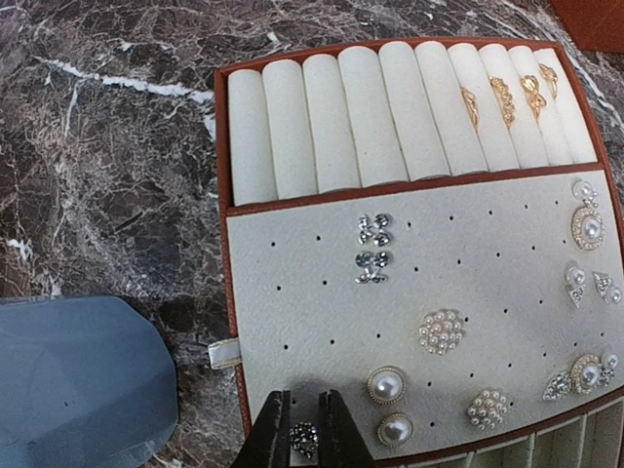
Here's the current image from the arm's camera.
3D distance between point (577, 361) and point (97, 289): 8.0 in
point (72, 456) or point (227, 118) farther away: Point (227, 118)
point (528, 139) distance from viewpoint: 4.0 in
point (577, 361) camera range: 3.3 in
closer to viewer point (97, 289) vs point (289, 336): Point (289, 336)
depth at point (135, 376): 4.0 in
3D dist point (227, 118) to point (72, 456): 4.9 in
